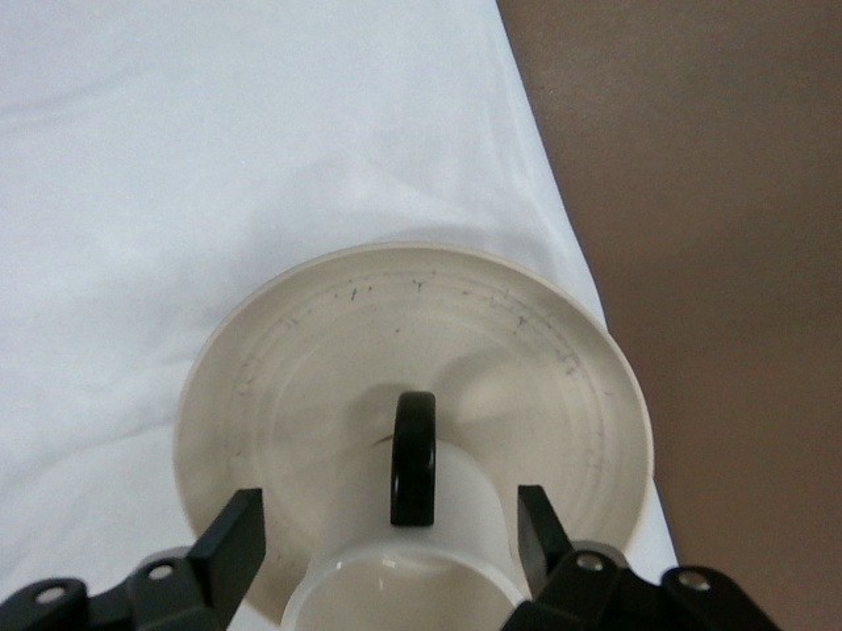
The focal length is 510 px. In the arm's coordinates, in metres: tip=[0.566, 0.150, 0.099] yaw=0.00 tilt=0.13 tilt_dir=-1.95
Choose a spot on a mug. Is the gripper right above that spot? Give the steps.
Mug: at (461, 519)
Spot straight below the gripper: (398, 456)
Error right in the image ≈ 0.024 m
Error up in the image ≈ -0.038 m
Image right, in the arm's axes = (cos(yaw), sin(yaw)) = (cos(0.00), sin(0.00)) = (1.000, 0.000)
Image up, in the arm's axes = (-sin(yaw), cos(yaw)) = (0.000, 1.000)
Move = error right × image right + error up × image up = 0.024 × (1.000, 0.000) + (-0.038) × (0.000, 1.000) = (0.024, -0.038) m
Goal = tip + move = (0.566, 0.150) + (0.024, -0.038) = (0.590, 0.112) m
Distance to move = √(0.024² + (-0.038)²) = 0.045 m
Lined up (within 0.02 m)? 0.045 ≥ 0.02, so no
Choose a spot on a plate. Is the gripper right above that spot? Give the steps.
Plate: at (396, 317)
Spot straight below the gripper: (398, 456)
Error right in the image ≈ -0.006 m
Error up in the image ≈ 0.038 m
Image right, in the arm's axes = (cos(yaw), sin(yaw)) = (cos(0.00), sin(0.00)) = (1.000, 0.000)
Image up, in the arm's axes = (-sin(yaw), cos(yaw)) = (0.000, 1.000)
Move = error right × image right + error up × image up = -0.006 × (1.000, 0.000) + 0.038 × (0.000, 1.000) = (-0.006, 0.038) m
Goal = tip + move = (0.566, 0.150) + (-0.006, 0.038) = (0.560, 0.188) m
Distance to move = √((-0.006)² + 0.038²) = 0.038 m
Lined up (within 0.02 m)? 0.038 ≥ 0.02, so no
